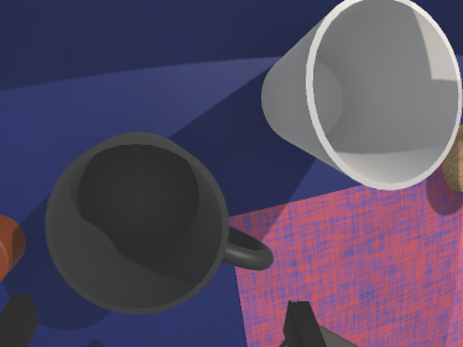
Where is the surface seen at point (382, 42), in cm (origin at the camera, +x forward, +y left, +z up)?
(19.1, -8.2, 6.9)

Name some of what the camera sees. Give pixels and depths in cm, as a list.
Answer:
- cup (369, 92): 22.7 cm
- mug (143, 226): 23.4 cm

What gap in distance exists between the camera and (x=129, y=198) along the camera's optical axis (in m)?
0.230

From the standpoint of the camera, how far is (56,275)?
231 mm

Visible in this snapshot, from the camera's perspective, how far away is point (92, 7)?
214 millimetres

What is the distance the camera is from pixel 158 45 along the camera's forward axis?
22.7 cm

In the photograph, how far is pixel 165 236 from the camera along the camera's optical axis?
23.8cm

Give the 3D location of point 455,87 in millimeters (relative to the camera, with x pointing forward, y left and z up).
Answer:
(165, -109, 41)

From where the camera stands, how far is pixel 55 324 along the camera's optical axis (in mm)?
234

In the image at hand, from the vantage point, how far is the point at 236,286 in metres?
0.259

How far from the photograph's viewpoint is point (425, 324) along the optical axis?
12.02 inches

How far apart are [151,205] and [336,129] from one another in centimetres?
12.9
